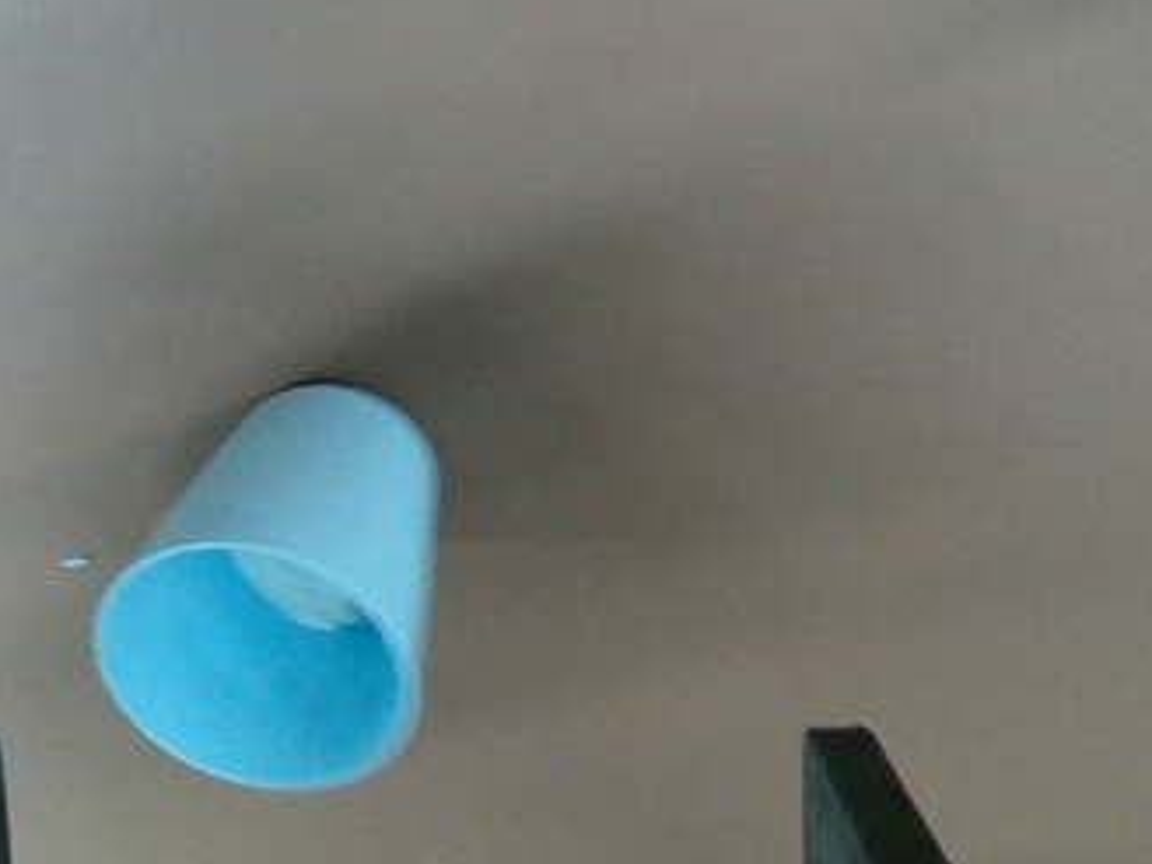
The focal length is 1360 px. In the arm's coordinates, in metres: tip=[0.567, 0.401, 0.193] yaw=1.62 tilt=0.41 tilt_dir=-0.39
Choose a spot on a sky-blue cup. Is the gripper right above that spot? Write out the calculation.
Sky-blue cup: pixel (264, 627)
Going straight down, the gripper lands at: (586, 148)
Gap right in the picture ≈ -0.078 m
Gap up in the picture ≈ -0.124 m
Picture right, in the arm's axes = (cos(yaw), sin(yaw)) = (cos(1.62), sin(1.62)) = (-0.049, 0.999)
Picture up, in the arm's axes = (-sin(yaw), cos(yaw)) = (-0.999, -0.049)
Move = gap right × picture right + gap up × picture up = -0.078 × (-0.049, 0.999) + (-0.124) × (-0.999, -0.049) = (0.128, -0.072) m
Target = tip + move = (0.567, 0.401) + (0.128, -0.072) = (0.695, 0.329) m
Distance to move = √(0.128² + (-0.072)²) = 0.147 m
Lined up (within 0.02 m)? 0.147 ≥ 0.02, so no
